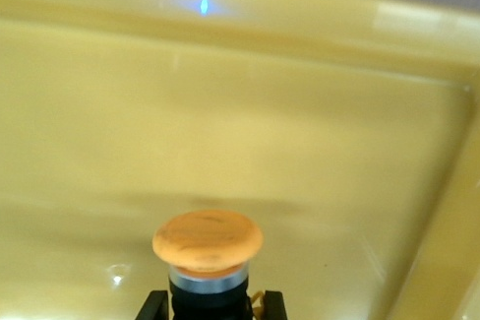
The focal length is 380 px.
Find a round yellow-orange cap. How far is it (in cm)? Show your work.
Position in the image: (209, 238)
Opposite edges: (152, 244), (262, 244)
Apparent span = 262 − 152 = 110 px
Actual span ≈ 4.0 cm
Distance = focal length × actual span / apparent span = 380 × 4.0 / 110 = 13.8 cm
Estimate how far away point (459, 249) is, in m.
0.17
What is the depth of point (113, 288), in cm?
19.0
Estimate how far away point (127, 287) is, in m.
0.19
